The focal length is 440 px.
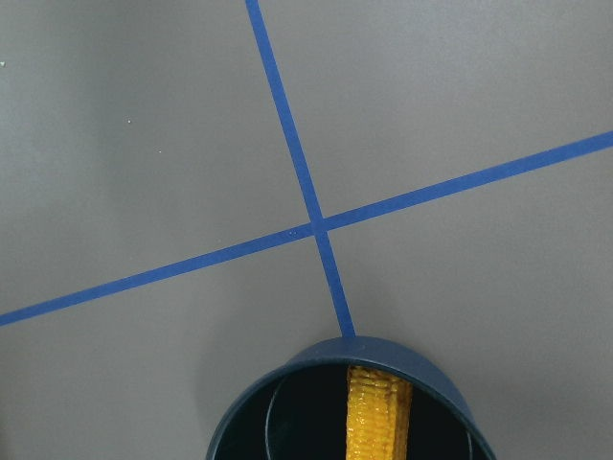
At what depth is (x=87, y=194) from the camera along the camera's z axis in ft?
1.258

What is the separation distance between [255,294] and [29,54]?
0.304 m

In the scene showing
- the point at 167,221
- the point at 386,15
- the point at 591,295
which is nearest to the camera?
the point at 591,295

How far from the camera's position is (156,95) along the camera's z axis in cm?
36.9

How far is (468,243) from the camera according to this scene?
0.311m

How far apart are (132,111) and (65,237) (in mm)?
125

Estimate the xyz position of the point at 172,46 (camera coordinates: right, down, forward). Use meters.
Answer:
(-0.111, -0.151, 0.366)

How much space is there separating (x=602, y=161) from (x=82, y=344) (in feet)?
1.400

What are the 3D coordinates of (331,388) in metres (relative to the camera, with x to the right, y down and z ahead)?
(0.019, 0.118, 0.325)

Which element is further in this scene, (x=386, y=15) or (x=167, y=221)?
(x=167, y=221)

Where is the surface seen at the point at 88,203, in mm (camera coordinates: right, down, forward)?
(-189, -21, 383)

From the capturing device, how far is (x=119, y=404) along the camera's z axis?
0.374 meters

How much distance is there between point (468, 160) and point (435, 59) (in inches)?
3.02

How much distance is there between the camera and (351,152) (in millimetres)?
331

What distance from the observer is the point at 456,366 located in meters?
0.312

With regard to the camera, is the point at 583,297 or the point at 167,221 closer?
the point at 583,297

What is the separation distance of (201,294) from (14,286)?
18.5cm

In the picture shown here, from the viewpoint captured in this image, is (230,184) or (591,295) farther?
(230,184)

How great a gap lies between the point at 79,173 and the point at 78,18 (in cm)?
13.7

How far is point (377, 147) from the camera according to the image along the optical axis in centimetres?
32.7

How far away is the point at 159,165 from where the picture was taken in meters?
0.368

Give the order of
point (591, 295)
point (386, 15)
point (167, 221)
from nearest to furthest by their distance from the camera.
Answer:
point (591, 295), point (386, 15), point (167, 221)

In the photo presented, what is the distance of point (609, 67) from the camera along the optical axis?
0.958 ft
